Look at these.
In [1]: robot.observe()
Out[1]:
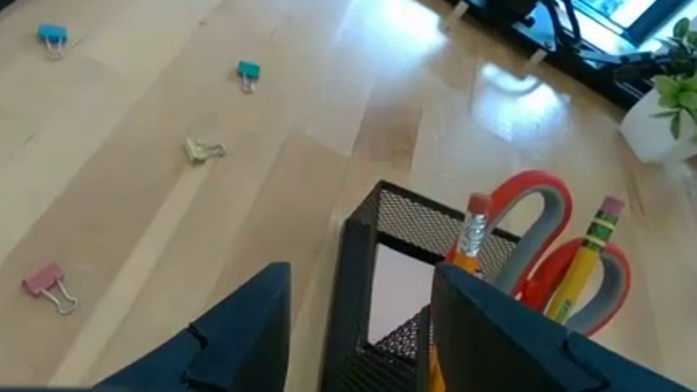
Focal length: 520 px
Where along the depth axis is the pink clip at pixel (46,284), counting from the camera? Close to 0.23 metres.
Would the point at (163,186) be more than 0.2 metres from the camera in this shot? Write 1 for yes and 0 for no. 1
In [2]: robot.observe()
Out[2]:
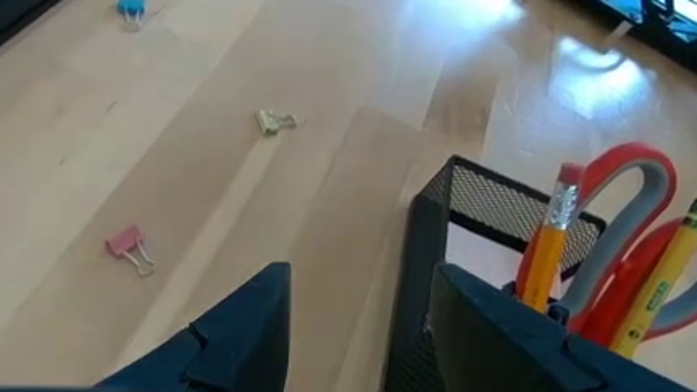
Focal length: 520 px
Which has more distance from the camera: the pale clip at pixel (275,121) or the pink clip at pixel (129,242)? I think the pale clip.
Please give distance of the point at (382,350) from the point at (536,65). The distance is about 0.32 metres.
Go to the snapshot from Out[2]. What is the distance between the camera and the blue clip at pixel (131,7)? About 0.32 metres.
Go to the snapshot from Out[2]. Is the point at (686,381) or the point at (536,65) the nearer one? The point at (686,381), by the look of it.
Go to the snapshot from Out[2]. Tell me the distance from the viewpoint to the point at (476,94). Estimated at 0.42 metres.
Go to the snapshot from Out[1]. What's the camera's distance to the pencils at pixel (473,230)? The camera is 0.18 metres from the pencils at pixel (473,230).
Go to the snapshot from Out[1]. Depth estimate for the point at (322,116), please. 0.39 metres from the camera.
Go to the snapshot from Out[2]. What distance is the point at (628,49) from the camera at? 0.57 metres or so.
